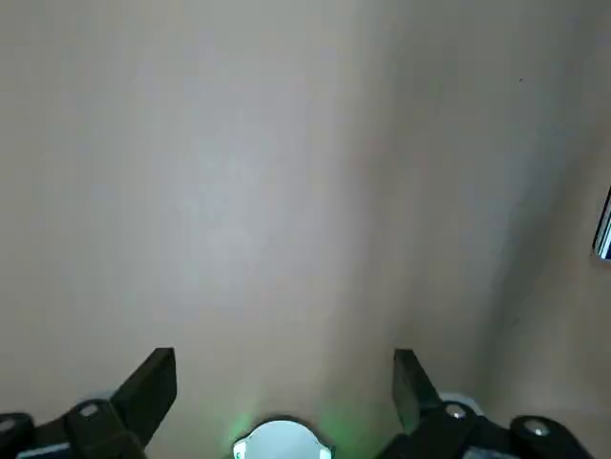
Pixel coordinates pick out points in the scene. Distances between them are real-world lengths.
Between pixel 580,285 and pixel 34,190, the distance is 915 millimeters.
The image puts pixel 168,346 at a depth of 661 millimeters.
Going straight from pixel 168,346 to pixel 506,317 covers 601 millimeters.
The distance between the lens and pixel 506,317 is 645 millimeters.
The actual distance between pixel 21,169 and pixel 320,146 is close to 467 millimeters.
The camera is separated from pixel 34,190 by 582 millimeters.
